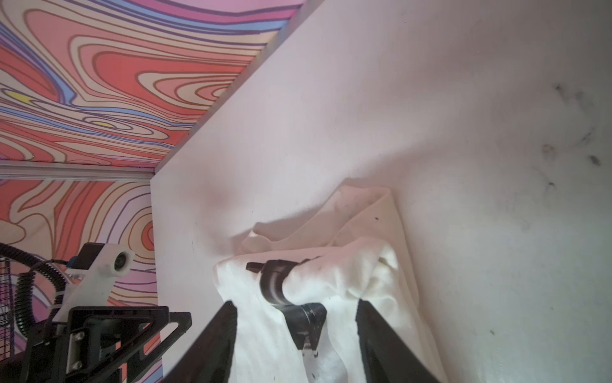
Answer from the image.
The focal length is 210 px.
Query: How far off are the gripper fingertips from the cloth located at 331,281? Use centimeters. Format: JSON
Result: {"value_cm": 4.9}
